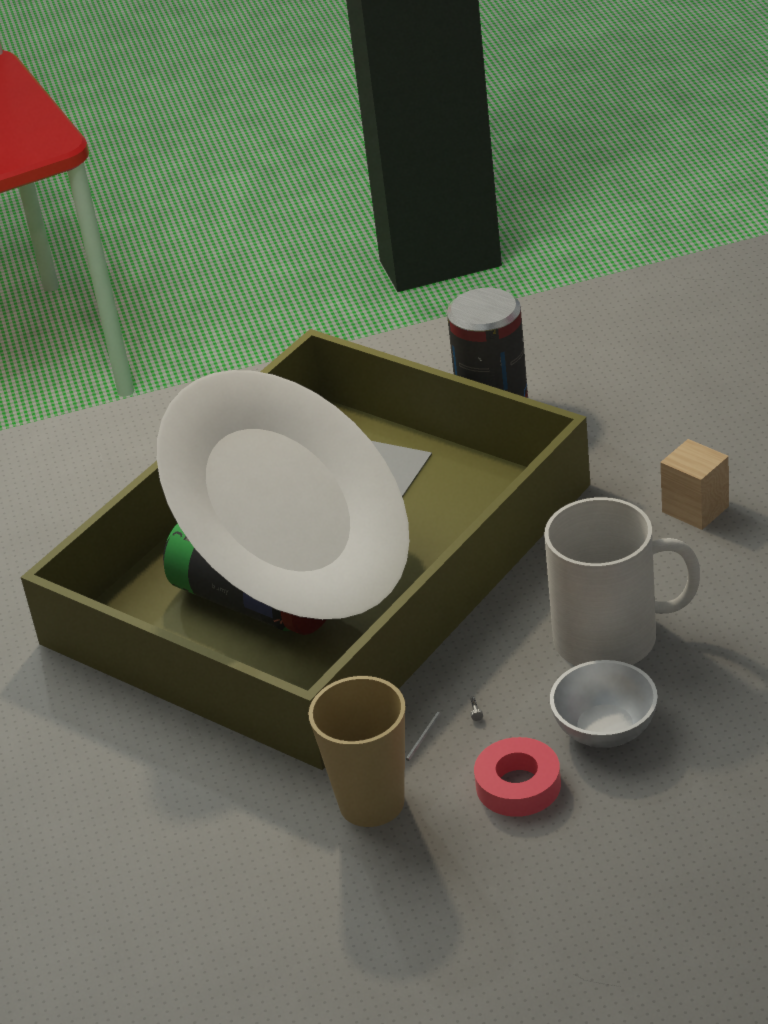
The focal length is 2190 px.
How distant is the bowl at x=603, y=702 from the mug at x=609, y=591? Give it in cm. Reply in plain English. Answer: Straight line: 9 centimetres.
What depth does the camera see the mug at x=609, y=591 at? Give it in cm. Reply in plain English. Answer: 170 centimetres.
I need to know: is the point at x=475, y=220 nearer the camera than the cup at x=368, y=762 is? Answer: no
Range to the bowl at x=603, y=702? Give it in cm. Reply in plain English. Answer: Roughly 171 centimetres.
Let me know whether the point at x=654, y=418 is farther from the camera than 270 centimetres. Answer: no
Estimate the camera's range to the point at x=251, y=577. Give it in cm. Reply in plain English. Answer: Close to 172 centimetres.
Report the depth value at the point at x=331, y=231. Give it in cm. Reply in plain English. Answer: Somewhere near 394 centimetres.
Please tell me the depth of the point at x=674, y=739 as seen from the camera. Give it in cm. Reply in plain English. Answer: Its depth is about 168 centimetres.
